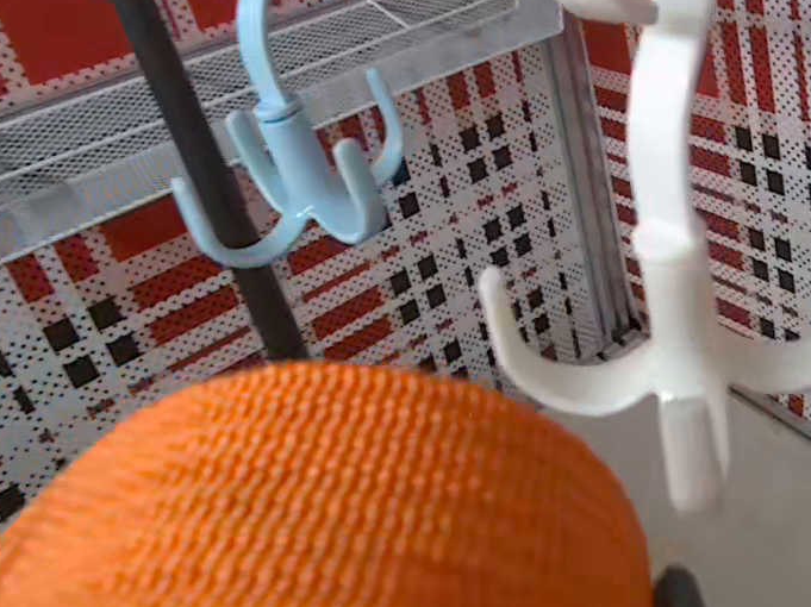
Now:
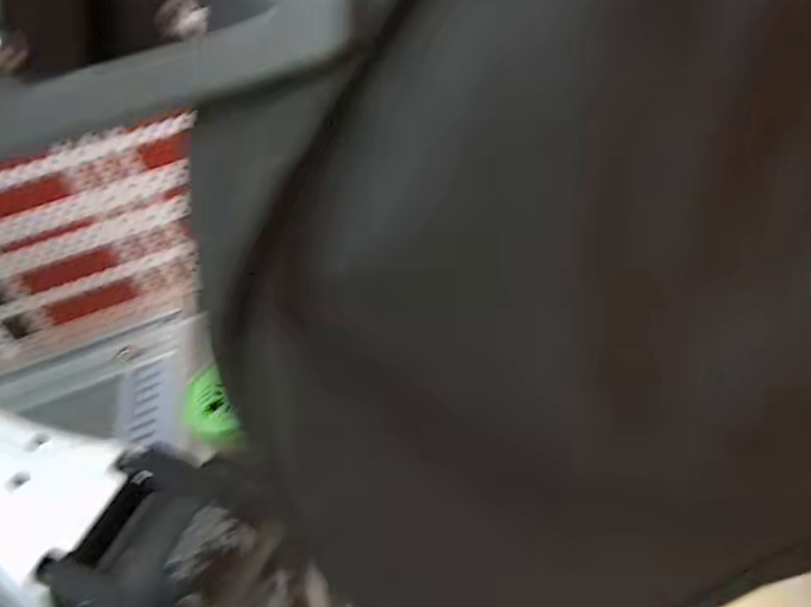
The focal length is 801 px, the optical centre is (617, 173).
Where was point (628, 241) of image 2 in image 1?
out of view
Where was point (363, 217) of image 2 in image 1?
out of view
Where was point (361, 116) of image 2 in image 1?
out of view
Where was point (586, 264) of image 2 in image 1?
out of view
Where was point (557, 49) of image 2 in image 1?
out of view
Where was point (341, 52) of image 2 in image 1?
out of view
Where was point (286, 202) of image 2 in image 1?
out of view
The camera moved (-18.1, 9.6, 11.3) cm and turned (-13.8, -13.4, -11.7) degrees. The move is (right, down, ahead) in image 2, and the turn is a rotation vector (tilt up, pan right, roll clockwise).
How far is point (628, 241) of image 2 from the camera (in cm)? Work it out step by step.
Same point in image 1: out of view, so can't triangulate
Depth by eye ≈ 17.3 cm
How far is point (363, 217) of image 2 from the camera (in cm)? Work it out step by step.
Same point in image 1: out of view, so can't triangulate
Depth by eye ≈ 15.8 cm
